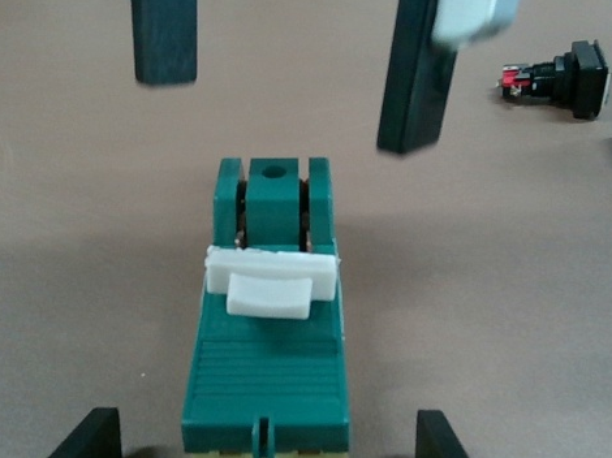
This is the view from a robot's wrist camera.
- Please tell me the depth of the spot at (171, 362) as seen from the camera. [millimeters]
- about 174 millimeters
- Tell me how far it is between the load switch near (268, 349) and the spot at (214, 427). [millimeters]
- about 26 millimeters
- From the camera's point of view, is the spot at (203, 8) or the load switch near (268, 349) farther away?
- the spot at (203, 8)
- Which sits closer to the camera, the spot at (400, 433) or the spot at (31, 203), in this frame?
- the spot at (400, 433)
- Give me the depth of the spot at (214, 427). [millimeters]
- about 123 millimeters
